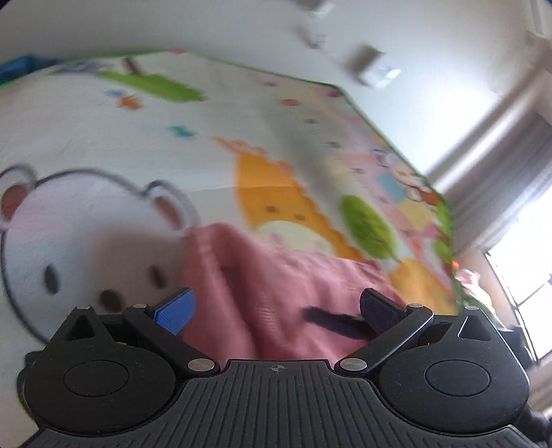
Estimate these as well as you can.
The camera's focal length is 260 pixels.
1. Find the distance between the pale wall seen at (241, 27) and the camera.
Depth: 62.7 centimetres.
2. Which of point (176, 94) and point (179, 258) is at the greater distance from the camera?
That would be point (176, 94).
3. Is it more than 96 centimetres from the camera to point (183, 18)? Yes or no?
No
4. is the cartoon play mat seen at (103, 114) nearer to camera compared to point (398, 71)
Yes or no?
Yes
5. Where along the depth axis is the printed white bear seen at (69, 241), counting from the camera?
Maybe 14.9 centimetres.
